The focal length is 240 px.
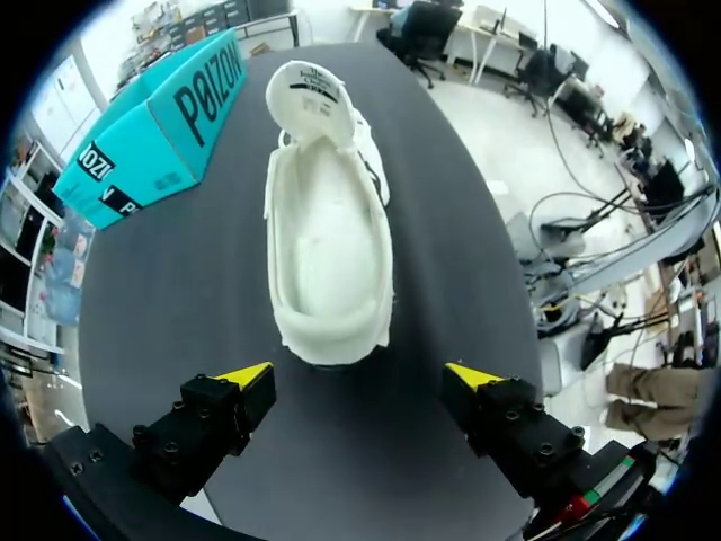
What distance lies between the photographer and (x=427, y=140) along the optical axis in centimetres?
30.0

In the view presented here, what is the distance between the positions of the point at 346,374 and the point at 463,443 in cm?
13.9

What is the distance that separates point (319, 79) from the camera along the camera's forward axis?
0.341 feet

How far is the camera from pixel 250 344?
200 millimetres

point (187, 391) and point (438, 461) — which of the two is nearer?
point (187, 391)

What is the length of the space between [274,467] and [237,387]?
6.86 inches

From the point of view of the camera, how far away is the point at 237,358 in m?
0.194

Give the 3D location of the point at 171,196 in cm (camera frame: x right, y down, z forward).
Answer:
(-27.9, -11.8, 25.3)

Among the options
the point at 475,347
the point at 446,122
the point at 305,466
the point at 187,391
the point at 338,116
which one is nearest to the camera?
the point at 187,391

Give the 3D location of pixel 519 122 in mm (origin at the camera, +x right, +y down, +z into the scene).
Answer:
(1633, -1587, 1650)

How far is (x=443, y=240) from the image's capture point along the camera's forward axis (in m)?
0.244

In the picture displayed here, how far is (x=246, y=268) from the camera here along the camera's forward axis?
22.3 cm

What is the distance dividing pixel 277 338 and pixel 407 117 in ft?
1.200

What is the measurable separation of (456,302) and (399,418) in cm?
12.4

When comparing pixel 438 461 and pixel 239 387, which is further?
pixel 438 461

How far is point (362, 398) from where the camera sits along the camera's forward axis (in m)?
0.190

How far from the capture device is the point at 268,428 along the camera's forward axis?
6.87 inches
